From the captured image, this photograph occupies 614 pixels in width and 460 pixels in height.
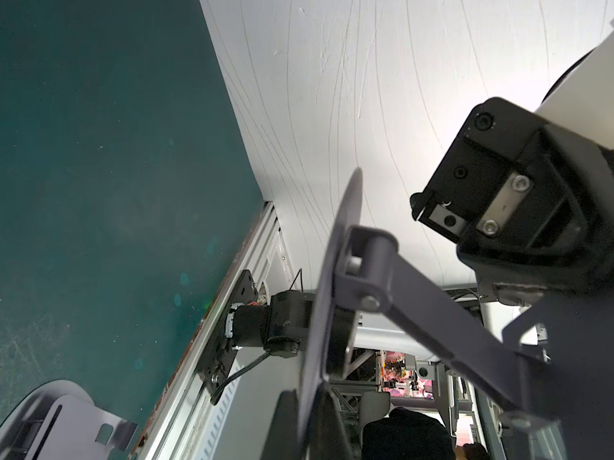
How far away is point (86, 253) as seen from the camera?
11.71 inches

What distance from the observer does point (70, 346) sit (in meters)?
0.28

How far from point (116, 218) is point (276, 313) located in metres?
0.27

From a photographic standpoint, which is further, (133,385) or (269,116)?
(269,116)

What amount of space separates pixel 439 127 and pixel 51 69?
572 mm

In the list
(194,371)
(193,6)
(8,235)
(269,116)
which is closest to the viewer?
(8,235)

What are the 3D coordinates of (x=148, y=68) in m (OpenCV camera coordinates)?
(-0.192, -0.183, 0.391)

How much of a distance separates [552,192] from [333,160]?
553mm

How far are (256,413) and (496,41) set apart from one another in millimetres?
730

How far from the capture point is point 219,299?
0.52 meters

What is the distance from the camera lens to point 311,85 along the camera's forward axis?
602 mm

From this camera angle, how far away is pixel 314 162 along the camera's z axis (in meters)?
0.69

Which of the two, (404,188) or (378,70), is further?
(404,188)

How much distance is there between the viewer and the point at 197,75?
49.1 cm

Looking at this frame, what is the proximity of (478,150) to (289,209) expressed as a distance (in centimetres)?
61.6

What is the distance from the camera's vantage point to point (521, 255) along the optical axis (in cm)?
15.0

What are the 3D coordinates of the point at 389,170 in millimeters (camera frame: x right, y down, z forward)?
(171, -115, 668)

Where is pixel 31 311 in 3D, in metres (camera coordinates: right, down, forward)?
(-0.214, 0.059, 0.250)

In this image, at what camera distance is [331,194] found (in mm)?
724

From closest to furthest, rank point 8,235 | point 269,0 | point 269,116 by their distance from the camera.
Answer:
point 8,235
point 269,0
point 269,116

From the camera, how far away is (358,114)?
61.7 cm

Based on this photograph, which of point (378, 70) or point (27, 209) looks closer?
point (27, 209)

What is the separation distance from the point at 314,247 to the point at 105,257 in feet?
1.79
